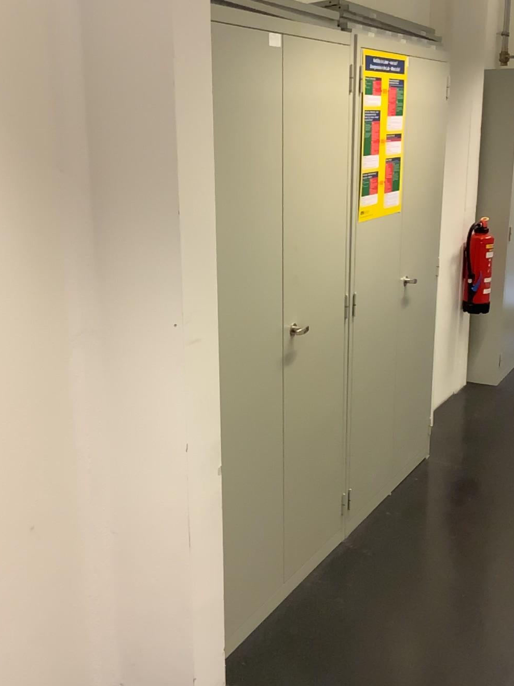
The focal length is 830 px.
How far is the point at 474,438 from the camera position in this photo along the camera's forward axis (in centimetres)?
431

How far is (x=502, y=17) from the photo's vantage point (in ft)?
15.8

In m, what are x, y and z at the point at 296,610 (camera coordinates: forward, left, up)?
(2.82, -0.13, -0.91)

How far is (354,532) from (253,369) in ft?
3.67

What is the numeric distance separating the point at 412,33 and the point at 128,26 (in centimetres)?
195

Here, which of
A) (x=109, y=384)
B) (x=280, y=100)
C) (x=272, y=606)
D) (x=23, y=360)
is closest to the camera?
(x=23, y=360)

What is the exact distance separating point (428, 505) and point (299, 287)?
135cm

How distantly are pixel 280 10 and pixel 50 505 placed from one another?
1572 mm

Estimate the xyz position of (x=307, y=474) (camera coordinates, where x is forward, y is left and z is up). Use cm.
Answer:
(297, -18, -47)

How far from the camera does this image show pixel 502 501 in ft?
11.8

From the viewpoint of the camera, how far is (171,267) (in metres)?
1.94

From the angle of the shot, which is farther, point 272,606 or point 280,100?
point 272,606

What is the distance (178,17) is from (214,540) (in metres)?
1.30

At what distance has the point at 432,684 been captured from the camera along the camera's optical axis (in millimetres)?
2419

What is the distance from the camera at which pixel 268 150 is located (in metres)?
2.46

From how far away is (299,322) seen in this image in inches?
110

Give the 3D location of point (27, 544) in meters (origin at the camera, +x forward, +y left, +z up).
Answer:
(2.04, 0.56, -0.49)

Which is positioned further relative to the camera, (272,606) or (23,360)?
(272,606)

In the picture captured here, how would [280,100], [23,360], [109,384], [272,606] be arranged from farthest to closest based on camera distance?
[272,606] → [280,100] → [109,384] → [23,360]

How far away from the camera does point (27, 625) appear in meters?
2.07

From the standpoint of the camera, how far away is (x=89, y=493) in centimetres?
222

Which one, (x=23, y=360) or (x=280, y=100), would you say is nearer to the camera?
(x=23, y=360)

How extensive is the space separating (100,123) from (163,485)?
90 cm
